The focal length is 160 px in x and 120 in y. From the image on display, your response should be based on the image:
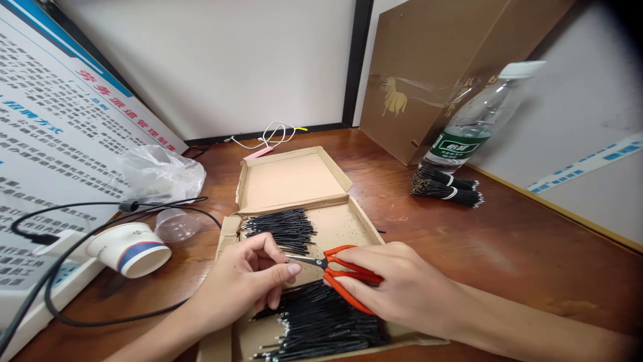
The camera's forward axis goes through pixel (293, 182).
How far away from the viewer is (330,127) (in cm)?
61.5

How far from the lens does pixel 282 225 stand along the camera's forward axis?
0.866ft

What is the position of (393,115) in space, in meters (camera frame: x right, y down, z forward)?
(0.246, -0.220, 0.398)

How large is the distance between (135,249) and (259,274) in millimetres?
202

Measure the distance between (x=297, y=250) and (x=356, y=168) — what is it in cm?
28.2

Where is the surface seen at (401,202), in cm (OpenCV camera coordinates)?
(19.9, 4.6, 29.9)

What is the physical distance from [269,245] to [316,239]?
3.87 inches

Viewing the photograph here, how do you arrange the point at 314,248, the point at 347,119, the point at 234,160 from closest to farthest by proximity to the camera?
the point at 314,248 → the point at 234,160 → the point at 347,119

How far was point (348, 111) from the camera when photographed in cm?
56.5

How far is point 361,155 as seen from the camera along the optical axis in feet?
1.449

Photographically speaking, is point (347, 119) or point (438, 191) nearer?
point (438, 191)

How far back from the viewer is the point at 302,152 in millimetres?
447

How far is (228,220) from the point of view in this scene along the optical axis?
274 millimetres

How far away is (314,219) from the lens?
0.924 feet

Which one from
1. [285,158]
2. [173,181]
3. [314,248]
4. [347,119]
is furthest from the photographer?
[347,119]

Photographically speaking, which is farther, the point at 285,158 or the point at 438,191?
the point at 285,158

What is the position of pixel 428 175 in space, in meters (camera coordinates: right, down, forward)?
(0.252, -0.019, 0.303)

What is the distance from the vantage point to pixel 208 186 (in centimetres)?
40.3

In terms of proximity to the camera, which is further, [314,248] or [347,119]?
[347,119]

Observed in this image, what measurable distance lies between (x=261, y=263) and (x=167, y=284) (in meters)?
0.152

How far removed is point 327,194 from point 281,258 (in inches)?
6.49

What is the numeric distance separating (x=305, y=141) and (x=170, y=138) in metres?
0.448

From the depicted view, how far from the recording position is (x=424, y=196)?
0.305 meters
